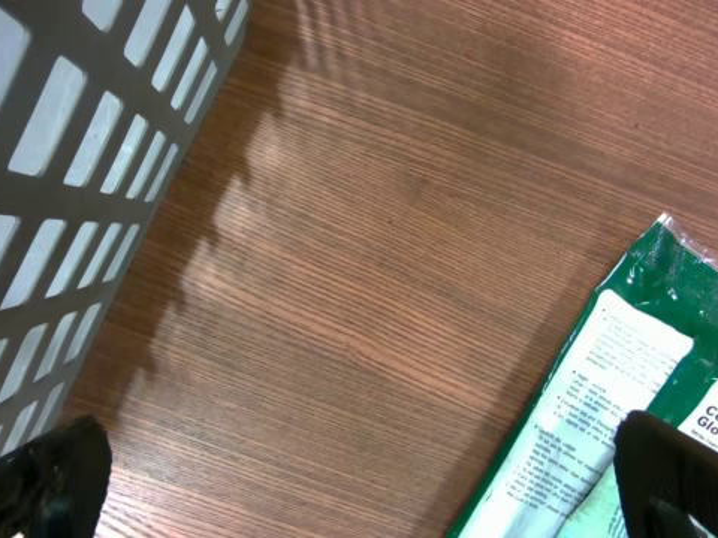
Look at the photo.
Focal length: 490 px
<question>Compared with the packet seen at <682, 329>, is the grey slatted basket seen at <48, 94> closer to the camera or farther from it?
[1] closer
[2] farther</question>
<answer>1</answer>
<question>In the picture, would the packet seen at <682, 329> be moved right or left to get to the grey slatted basket seen at <48, 94>?
[1] left
[2] right</question>
<answer>1</answer>
<question>Which vertical image direction should the gripper follow to line up with the grey slatted basket seen at <48, 94>?
[1] up
[2] down</question>
<answer>1</answer>
